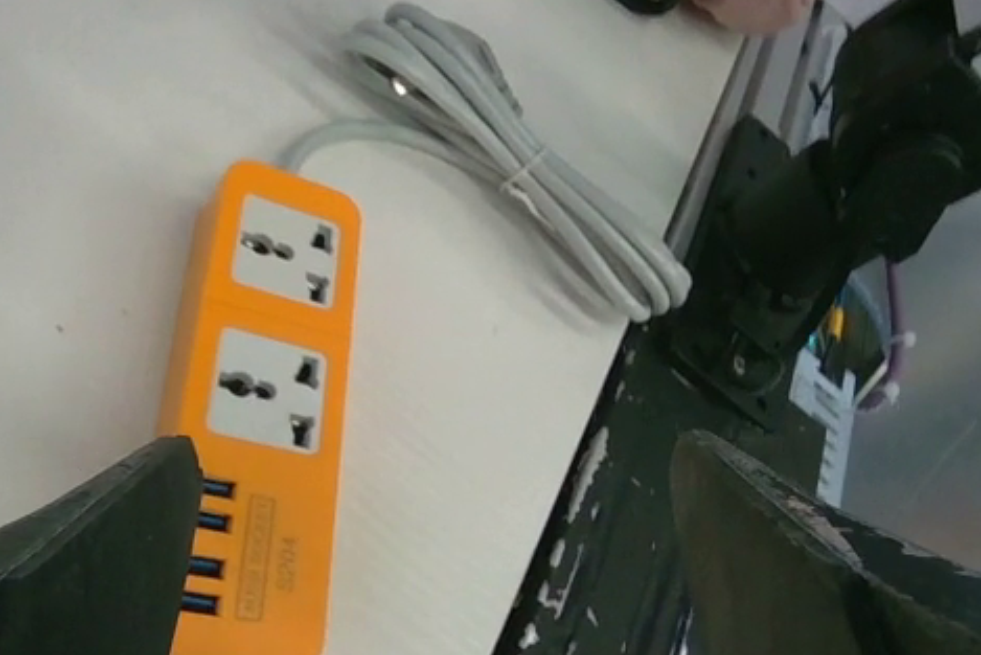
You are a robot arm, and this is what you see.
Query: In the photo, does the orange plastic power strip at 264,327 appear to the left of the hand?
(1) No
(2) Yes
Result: 2
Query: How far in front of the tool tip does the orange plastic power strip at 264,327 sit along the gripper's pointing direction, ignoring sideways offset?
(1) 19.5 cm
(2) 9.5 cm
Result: 2
